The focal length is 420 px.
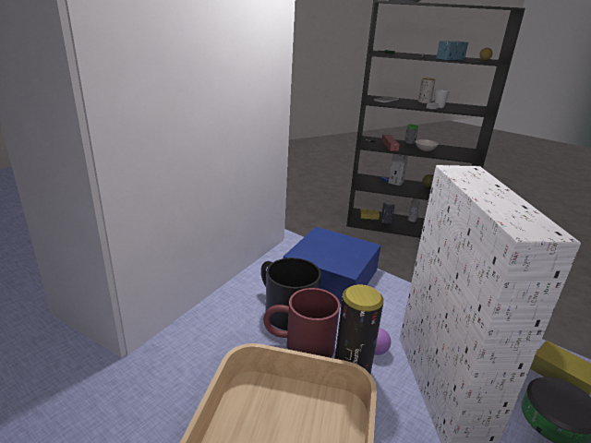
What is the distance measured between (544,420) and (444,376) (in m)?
0.139

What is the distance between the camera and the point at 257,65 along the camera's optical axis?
0.683 meters

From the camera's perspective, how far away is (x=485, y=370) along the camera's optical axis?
434 millimetres

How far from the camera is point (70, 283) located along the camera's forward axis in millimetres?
604

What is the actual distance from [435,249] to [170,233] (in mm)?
368

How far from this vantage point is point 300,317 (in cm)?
58.2

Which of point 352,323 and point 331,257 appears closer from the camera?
point 352,323

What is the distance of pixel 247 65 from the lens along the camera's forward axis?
0.663 metres

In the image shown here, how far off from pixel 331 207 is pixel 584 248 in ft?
4.619

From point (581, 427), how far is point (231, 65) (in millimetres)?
654

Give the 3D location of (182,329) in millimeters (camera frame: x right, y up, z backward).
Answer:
(-177, -169, -666)

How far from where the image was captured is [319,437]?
1.660 ft

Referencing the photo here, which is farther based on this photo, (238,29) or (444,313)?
(238,29)

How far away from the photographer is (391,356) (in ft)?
2.084

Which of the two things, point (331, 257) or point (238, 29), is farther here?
point (331, 257)

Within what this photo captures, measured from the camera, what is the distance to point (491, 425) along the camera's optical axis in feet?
1.560

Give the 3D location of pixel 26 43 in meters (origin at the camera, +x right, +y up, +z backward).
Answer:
(-0.286, 0.189, -0.450)
